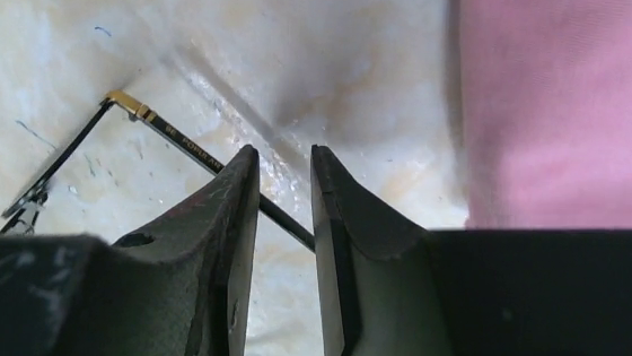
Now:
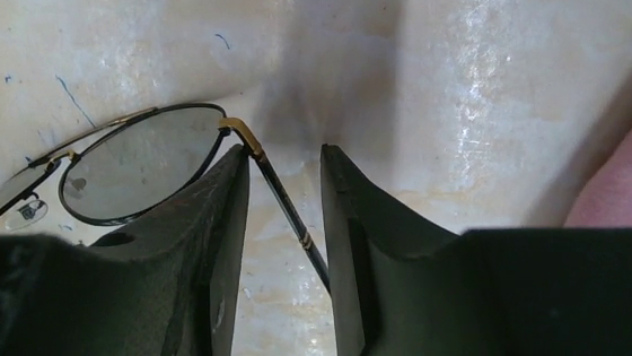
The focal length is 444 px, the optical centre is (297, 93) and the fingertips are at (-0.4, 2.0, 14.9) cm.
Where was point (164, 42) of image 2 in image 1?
[66, 54]
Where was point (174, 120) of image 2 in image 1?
[110, 119]
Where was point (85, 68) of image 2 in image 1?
[29, 104]
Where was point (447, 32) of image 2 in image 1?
out of view
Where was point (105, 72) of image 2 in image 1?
[44, 101]
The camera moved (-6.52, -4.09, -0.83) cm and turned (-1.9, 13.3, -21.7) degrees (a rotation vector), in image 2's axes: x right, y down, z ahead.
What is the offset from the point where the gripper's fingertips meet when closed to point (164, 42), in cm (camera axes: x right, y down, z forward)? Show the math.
In image 1: (66, 54)
Lens distortion: small
Without the rotation = (66, 54) rotated by (1.9, -13.3, 21.7) degrees = (-44, -87)
Parallax in x = -44 - 164 = -208 px
Pixels from centre = -44 - 297 = -341 px
Depth = (focal length · move right - pixels from centre · move ahead) / parallax = (444 · (-6.52) - (-341) · (-0.83)) / (-208) = (-2894.88 - 283.03) / (-208) = -3177.91 / (-208) = 15.3 cm
Right of the camera = (x - centre x) · depth / focal length = (164 - 297) · 15.3 / 444 = -4.6 cm
Down from the camera = (y - centre y) · depth / focal length = (42 - 93) · 15.3 / 444 = -1.8 cm
Offset = (right, down, depth) - fingertips = (-4.6, -1.8, 15.3) - (-0.4, 2.0, 14.9) = (-4.2, -3.8, 0.4) cm
Would closing now pinch that exact spot? no
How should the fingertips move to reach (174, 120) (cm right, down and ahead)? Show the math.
In image 1: (110, 119)
Lens distortion: small
Without the rotation = (110, 119) rotated by (1.9, -13.3, 21.7) degrees = (-18, 5)
Parallax in x = -18 - 174 = -192 px
Pixels from centre = -18 - 297 = -315 px
Depth = (focal length · move right - pixels from centre · move ahead) / parallax = (444 · (-6.52) - (-315) · (-0.83)) / (-192) = (-2894.88 - 261.45) / (-192) = -3156.33 / (-192) = 16.4 cm
Right of the camera = (x - centre x) · depth / focal length = (174 - 297) · 16.4 / 444 = -4.5 cm
Down from the camera = (y - centre y) · depth / focal length = (120 - 93) · 16.4 / 444 = 1.0 cm
Offset = (right, down, depth) - fingertips = (-4.5, 1.0, 16.4) - (-0.4, 2.0, 14.9) = (-4.1, -1.0, 1.5) cm
Would closing now pinch that exact spot? no
